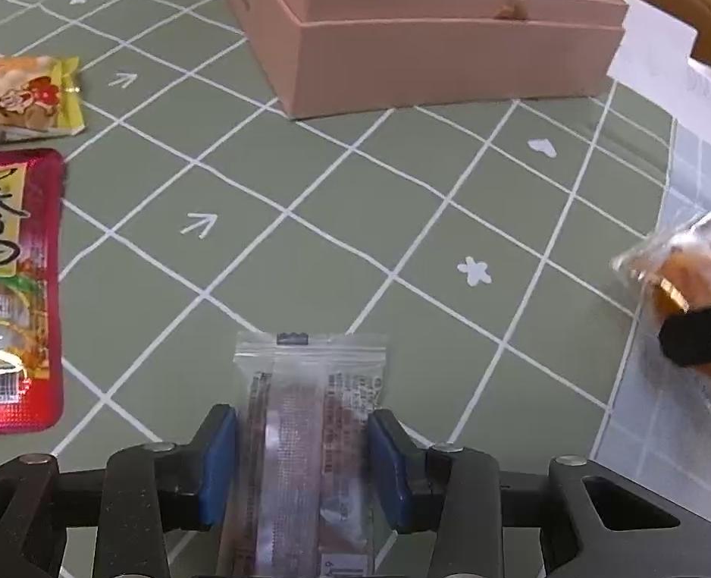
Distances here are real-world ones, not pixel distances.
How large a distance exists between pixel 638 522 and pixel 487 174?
19.8 centimetres

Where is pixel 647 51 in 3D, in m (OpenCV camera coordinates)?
(0.235, -0.184, 0.377)

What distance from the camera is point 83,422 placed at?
15.8 cm

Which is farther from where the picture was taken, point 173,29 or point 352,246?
point 173,29

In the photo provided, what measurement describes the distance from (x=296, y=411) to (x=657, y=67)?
38.7cm

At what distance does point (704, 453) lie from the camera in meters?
0.189

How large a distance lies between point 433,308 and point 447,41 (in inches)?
5.07

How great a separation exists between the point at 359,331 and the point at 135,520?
0.420ft

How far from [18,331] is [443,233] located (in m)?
0.164

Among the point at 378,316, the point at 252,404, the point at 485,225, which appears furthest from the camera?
the point at 485,225

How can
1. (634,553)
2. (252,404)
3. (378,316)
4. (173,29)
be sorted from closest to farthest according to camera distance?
(634,553) < (252,404) < (378,316) < (173,29)

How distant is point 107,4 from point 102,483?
0.321 m

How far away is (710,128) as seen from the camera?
338mm

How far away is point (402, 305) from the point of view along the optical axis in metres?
0.204

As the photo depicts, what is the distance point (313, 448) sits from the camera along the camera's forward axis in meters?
0.148

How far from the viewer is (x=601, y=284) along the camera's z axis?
22.9 centimetres

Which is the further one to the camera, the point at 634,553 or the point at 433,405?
the point at 433,405

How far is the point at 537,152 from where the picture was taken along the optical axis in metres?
0.271

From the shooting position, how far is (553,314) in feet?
0.703

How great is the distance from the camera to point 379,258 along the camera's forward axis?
21.5 cm

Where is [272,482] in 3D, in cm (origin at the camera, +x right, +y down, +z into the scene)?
(-2.1, 5.1, 14.2)

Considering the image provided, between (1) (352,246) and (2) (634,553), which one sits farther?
(1) (352,246)

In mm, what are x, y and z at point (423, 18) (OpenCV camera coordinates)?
(32, -119, 231)
